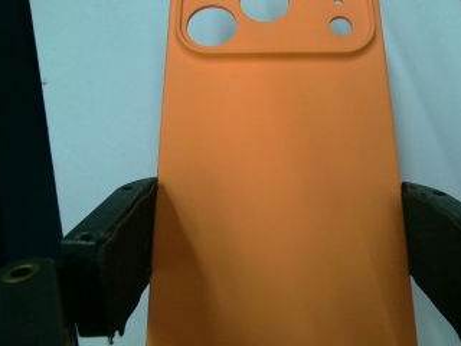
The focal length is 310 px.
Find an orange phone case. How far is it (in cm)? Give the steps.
Position in the image: (281, 255)
Edge pixels: (159, 173), (398, 173)
Size in pixels = 398 - 159 = 239 px
Real size ≈ 6.4 cm
Distance = focal length · real size / size in pixels = 310 · 6.4 / 239 = 8.3 cm
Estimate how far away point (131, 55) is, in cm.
16.0
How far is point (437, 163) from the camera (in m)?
0.135
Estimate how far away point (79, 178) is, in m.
0.148
